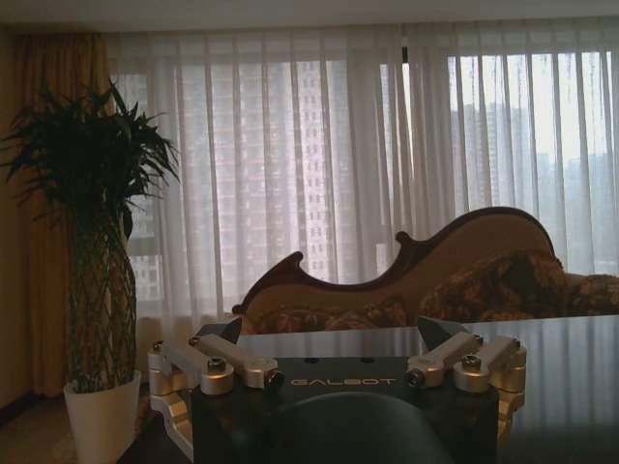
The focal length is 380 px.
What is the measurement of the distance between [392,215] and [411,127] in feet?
2.022

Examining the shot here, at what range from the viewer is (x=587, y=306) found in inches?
60.89

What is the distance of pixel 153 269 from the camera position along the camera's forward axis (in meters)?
2.528

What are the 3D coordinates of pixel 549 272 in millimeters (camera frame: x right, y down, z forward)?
(1072, 158, 1692)

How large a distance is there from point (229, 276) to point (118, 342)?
0.863 metres

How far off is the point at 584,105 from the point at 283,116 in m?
2.070

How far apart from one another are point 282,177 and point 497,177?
4.818 ft

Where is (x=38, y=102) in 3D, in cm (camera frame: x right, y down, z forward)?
(-163.9, -80.7, 226.9)

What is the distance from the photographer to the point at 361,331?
0.700 m

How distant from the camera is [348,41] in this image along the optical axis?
253.9 cm

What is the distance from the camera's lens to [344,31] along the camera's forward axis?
99.82 inches

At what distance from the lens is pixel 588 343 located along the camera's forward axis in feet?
1.899

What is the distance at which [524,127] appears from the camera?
259.9cm

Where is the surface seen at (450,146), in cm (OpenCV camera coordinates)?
(95.5, -62.0, 259.7)

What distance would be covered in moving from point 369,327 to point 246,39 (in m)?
2.026

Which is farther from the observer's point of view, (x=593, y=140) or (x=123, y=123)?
(x=593, y=140)

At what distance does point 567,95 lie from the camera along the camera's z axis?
259.9 centimetres

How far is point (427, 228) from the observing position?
8.464 feet

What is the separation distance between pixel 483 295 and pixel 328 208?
1161mm

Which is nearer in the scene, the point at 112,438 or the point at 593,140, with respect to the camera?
the point at 112,438

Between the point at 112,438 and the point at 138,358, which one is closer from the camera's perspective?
the point at 112,438
